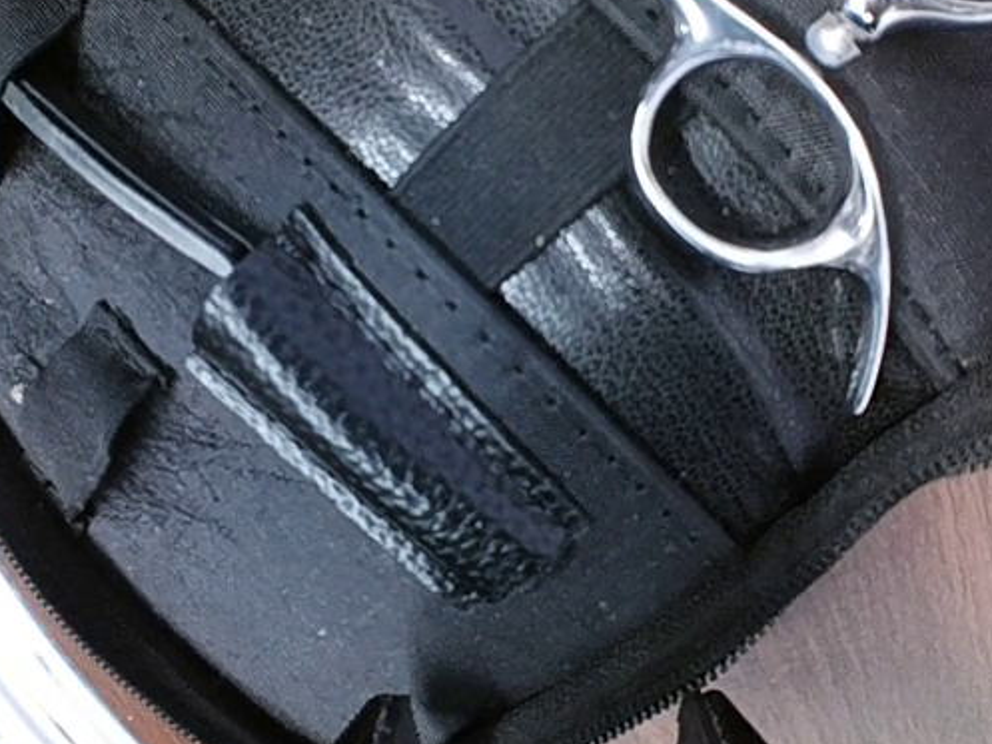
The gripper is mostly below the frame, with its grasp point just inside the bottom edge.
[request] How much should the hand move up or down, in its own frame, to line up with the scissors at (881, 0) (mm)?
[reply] 98 mm up
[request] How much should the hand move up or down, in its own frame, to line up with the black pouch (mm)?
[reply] 74 mm up
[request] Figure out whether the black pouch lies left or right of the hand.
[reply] Left
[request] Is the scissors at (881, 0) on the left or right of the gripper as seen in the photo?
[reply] Right
